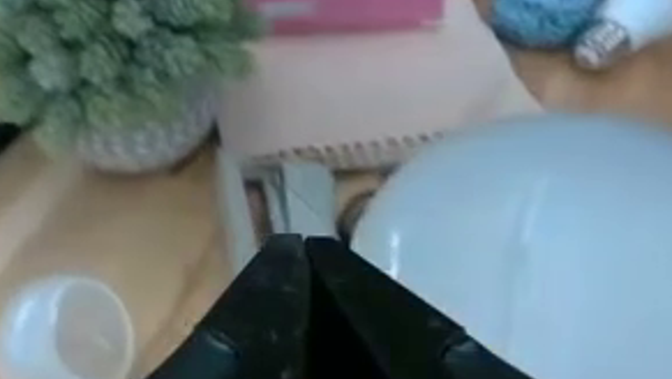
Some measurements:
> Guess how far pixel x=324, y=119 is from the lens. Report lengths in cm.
41.6
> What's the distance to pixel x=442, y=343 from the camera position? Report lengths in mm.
74
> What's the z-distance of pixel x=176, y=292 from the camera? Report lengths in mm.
345
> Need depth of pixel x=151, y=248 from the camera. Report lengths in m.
0.361
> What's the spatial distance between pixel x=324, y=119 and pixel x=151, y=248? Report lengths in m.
0.121
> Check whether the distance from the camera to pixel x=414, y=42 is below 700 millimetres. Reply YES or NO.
YES
